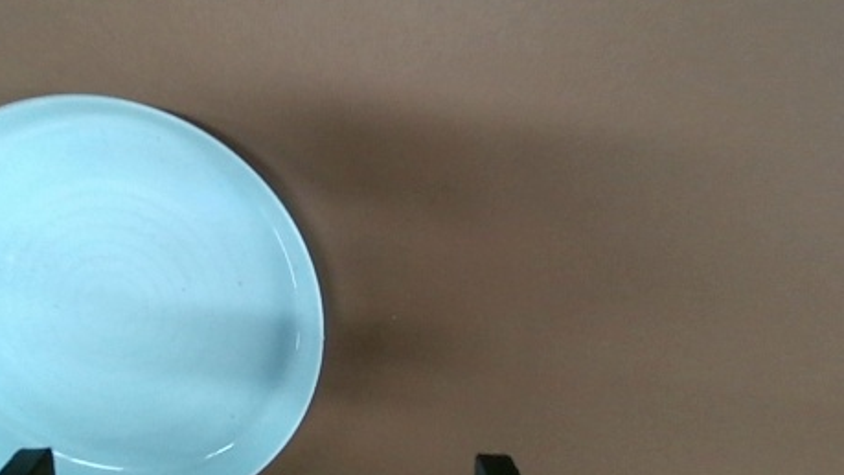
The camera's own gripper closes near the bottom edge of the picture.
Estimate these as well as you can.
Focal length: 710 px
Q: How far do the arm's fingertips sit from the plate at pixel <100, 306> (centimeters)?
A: About 16.5 centimeters
